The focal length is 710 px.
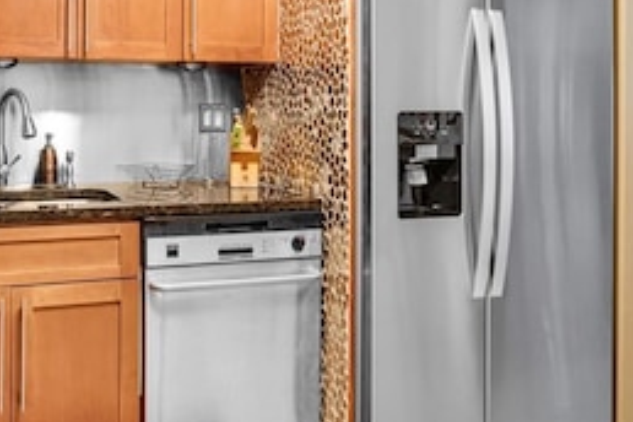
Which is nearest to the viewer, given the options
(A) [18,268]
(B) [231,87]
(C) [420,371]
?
(A) [18,268]

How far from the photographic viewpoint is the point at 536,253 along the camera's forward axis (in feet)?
8.91

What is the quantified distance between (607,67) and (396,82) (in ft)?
2.83

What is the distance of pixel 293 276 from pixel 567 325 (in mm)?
983

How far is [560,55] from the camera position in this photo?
2.67 metres

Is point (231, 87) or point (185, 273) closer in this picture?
point (185, 273)

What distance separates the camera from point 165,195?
2656mm

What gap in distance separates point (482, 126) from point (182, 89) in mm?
1283

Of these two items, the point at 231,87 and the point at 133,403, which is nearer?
the point at 133,403

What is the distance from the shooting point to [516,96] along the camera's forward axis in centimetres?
261

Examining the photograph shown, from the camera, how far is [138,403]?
242 cm

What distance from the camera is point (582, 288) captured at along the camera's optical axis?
9.30 feet

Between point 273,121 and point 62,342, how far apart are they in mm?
1261

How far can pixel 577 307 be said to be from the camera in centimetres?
284

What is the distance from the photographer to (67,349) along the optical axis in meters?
2.28

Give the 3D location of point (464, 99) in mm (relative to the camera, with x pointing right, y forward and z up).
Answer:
(476, 2515, 386)

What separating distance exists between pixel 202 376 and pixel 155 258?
0.44m

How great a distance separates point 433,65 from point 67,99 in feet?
4.90

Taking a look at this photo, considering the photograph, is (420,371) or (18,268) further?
(420,371)

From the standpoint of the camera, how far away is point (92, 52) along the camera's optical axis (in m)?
2.54

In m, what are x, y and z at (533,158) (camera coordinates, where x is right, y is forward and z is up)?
(0.72, 2.67, 0.20)

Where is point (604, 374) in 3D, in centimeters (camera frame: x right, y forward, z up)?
(99, 293, -56)

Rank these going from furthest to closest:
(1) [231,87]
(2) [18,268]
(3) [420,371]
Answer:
1. (1) [231,87]
2. (3) [420,371]
3. (2) [18,268]
